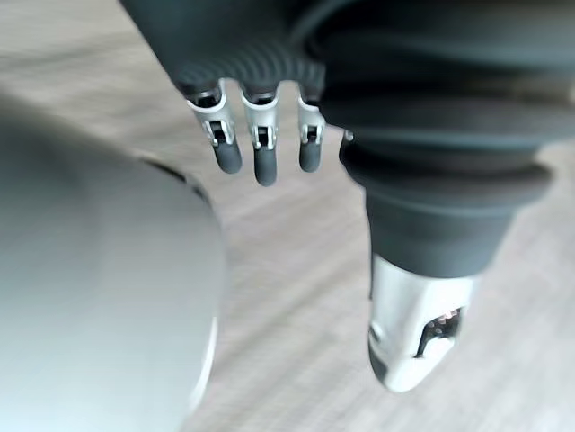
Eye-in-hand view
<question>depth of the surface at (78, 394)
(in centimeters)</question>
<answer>Approx. 6.4cm.</answer>
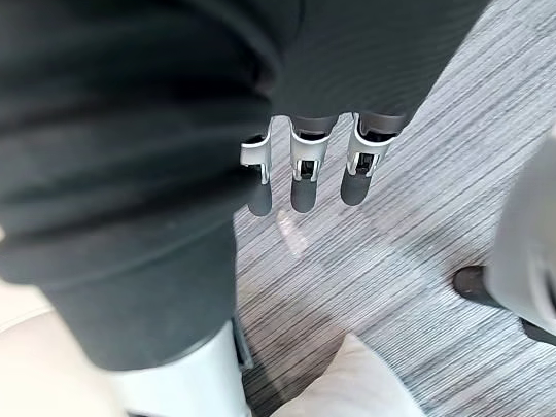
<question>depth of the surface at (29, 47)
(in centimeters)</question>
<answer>Approx. 3.9cm.</answer>
